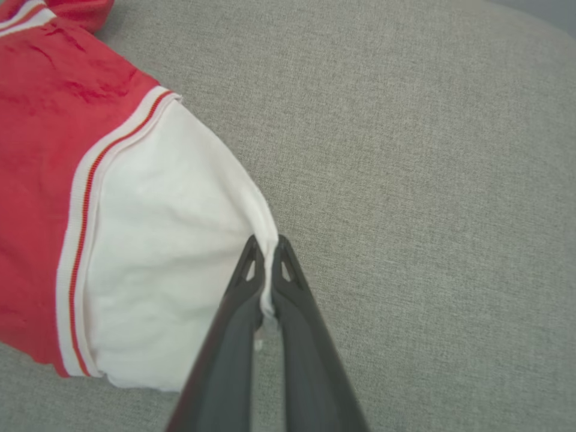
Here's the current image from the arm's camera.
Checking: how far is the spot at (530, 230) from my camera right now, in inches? 8.2 inches
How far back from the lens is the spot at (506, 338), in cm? 18.5 centimeters
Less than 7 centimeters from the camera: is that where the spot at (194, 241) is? No
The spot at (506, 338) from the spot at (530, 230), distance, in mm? 74 millimeters
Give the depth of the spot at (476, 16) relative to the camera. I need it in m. 0.263 meters
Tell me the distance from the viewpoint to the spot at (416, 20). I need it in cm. 24.8 centimeters
